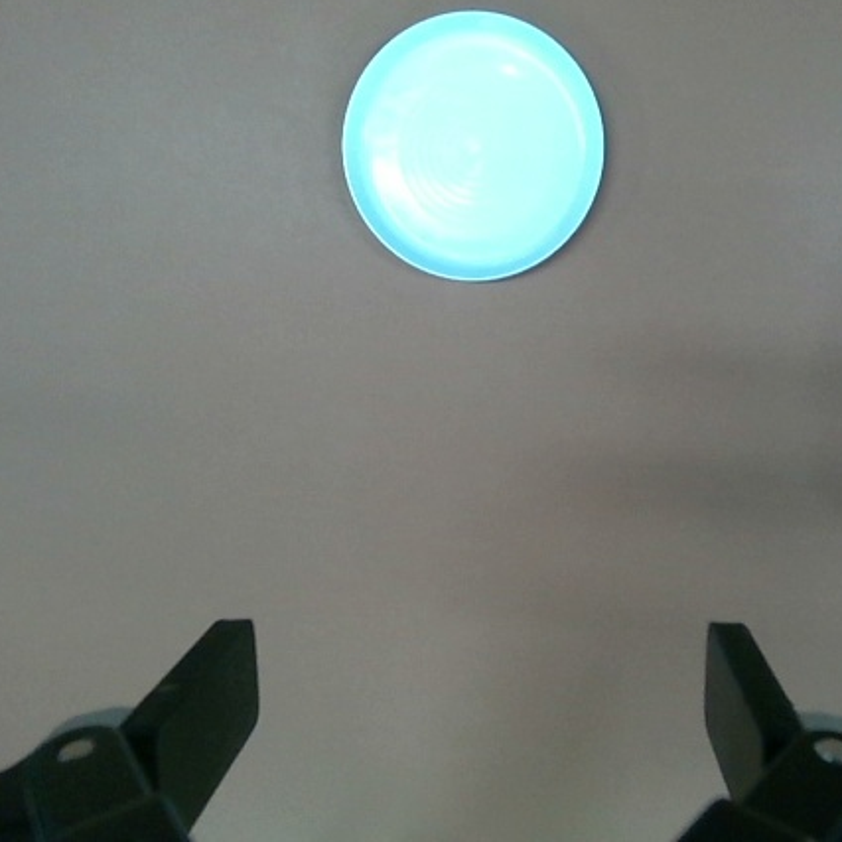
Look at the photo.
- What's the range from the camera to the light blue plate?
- approx. 0.549 metres
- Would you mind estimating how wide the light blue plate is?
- approx. 0.184 metres
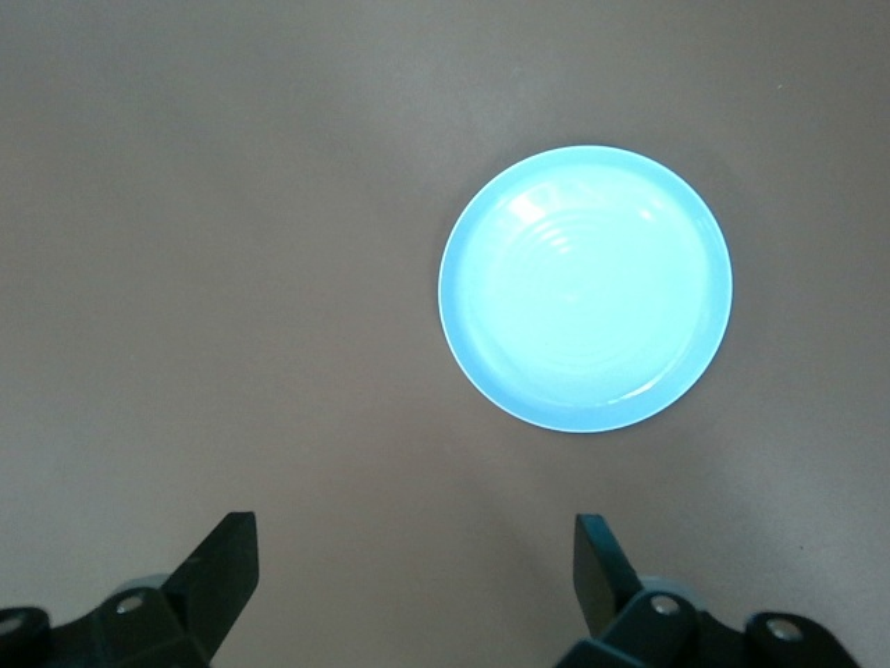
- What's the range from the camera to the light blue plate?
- approx. 0.361 metres
